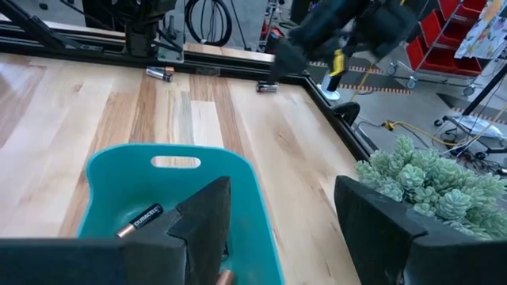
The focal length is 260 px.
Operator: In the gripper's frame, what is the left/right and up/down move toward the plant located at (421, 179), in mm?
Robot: Right by 128 mm and down by 48 mm.
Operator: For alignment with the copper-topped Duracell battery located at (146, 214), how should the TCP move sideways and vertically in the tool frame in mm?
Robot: Left by 121 mm and down by 100 mm.
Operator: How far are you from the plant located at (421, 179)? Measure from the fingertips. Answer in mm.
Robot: 166 mm.
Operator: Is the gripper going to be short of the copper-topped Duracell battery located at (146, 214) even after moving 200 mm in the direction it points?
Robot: No.
